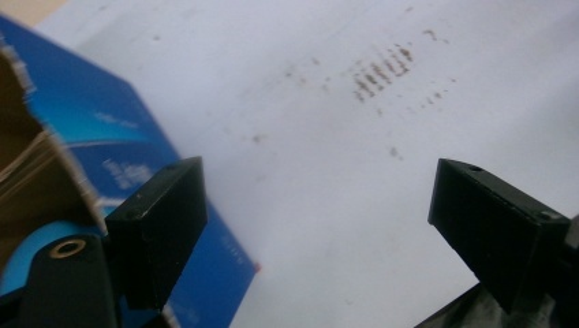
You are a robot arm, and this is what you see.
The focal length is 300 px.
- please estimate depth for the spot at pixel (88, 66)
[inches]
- ~9.8 inches
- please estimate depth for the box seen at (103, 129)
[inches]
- ~8.2 inches
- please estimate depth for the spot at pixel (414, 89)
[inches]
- ~12.2 inches
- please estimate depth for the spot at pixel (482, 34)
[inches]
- ~12.1 inches
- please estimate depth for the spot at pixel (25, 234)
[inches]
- ~8.6 inches
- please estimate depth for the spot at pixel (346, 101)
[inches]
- ~12.3 inches
